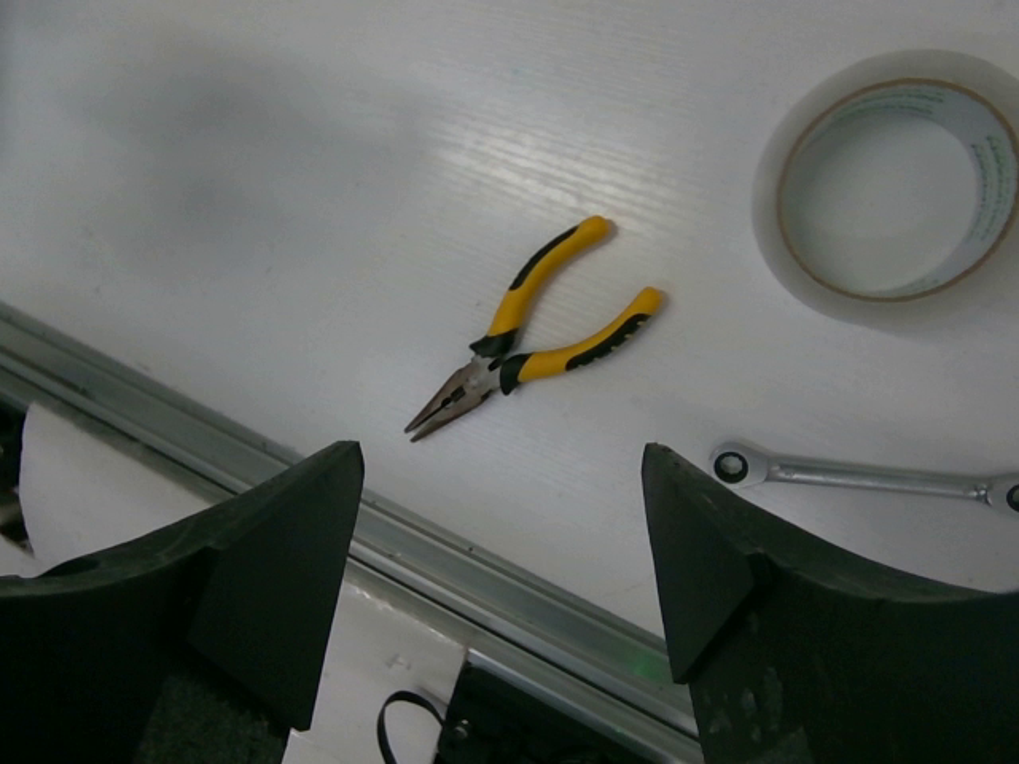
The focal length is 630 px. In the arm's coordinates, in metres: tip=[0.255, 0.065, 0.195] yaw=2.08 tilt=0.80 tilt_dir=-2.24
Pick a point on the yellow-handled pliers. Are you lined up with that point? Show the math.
Yellow-handled pliers: at (489, 373)
Spot straight below the gripper: (645, 367)
Gap right in the picture ≈ -0.081 m
Gap up in the picture ≈ -0.005 m
Picture right, in the arm's axes = (cos(yaw), sin(yaw)) = (cos(2.08), sin(2.08)) = (-0.487, 0.873)
Picture up, in the arm's axes = (-sin(yaw), cos(yaw)) = (-0.873, -0.487)
Move = gap right * picture right + gap up * picture up = -0.081 * (-0.487, 0.873) + (-0.005) * (-0.873, -0.487) = (0.044, -0.068) m
New position = tip + move = (0.255, 0.065) + (0.044, -0.068) = (0.299, -0.003) m
Distance to move = sqrt(0.044^2 + (-0.068)^2) = 0.081 m
Lined up (within 0.02 m)? 0.081 >= 0.02, so no
